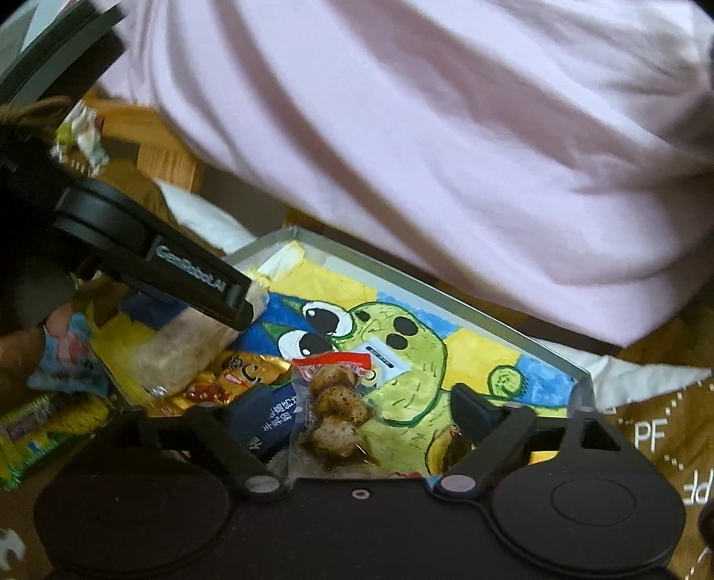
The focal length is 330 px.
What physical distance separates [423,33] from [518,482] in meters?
0.38

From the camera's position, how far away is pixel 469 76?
0.27 meters

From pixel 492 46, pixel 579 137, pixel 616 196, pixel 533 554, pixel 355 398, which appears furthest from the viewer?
pixel 616 196

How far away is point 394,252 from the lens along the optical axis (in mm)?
333

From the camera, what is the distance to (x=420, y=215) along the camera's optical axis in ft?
0.98

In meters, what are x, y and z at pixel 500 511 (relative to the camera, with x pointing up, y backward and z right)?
(-0.035, -0.046, 0.024)

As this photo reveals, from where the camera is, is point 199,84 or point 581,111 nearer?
point 581,111

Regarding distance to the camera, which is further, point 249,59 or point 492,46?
point 249,59

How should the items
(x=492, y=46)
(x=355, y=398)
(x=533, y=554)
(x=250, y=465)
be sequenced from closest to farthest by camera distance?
(x=533, y=554) < (x=250, y=465) < (x=355, y=398) < (x=492, y=46)

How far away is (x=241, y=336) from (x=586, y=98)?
433mm

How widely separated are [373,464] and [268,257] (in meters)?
0.24

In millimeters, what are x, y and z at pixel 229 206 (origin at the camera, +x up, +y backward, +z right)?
(133, -397, -171)

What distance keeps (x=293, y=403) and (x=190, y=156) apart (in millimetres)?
342

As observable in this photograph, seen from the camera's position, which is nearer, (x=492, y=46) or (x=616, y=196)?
(x=492, y=46)

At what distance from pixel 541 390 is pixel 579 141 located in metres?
0.27

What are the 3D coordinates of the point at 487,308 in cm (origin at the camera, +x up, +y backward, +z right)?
(0.0, -33.6, 13.4)

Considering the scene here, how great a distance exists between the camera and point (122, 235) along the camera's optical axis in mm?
78

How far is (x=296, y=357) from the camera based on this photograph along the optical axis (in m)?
0.26

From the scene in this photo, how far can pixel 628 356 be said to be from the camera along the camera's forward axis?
305mm

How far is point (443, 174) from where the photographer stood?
1.000ft

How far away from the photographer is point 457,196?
305 mm

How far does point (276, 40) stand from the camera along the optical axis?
0.26 metres

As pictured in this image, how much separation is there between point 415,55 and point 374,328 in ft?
0.95
